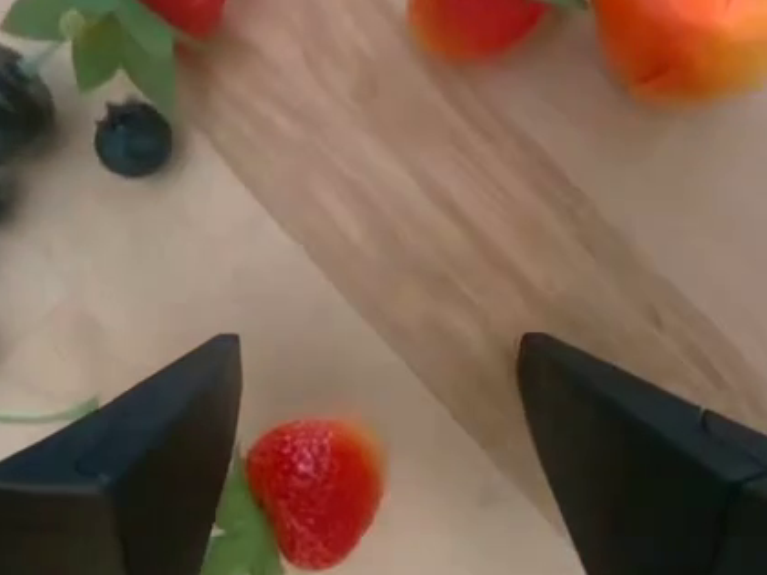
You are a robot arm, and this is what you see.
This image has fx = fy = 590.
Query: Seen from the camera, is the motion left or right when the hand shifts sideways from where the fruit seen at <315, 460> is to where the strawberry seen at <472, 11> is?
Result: right
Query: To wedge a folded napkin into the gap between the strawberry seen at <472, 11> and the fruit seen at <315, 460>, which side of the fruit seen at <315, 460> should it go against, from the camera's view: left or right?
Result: right
